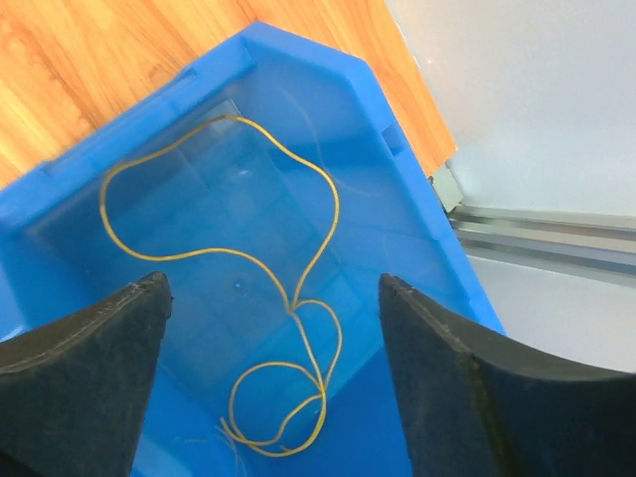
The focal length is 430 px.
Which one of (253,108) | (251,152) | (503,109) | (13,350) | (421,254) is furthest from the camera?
(503,109)

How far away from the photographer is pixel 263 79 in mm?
197

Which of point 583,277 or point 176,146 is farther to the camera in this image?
point 583,277

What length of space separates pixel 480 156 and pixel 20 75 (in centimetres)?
29.4

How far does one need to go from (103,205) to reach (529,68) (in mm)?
248

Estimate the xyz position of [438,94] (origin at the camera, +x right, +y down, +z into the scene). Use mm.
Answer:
(86, -103, 311)

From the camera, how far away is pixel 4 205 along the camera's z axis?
0.521 feet

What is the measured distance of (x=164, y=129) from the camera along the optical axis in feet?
0.590

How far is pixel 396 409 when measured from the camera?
0.268 meters

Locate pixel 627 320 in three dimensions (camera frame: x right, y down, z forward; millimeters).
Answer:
(174, 46, 250)

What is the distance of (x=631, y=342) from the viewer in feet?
0.787

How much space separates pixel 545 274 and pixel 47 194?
0.305 metres

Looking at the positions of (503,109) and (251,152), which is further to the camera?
(503,109)

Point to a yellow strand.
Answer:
(296, 303)

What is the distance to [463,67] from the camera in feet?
0.918

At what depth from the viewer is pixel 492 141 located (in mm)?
306

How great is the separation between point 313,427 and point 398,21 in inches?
11.06

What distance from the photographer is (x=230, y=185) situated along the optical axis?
249 millimetres
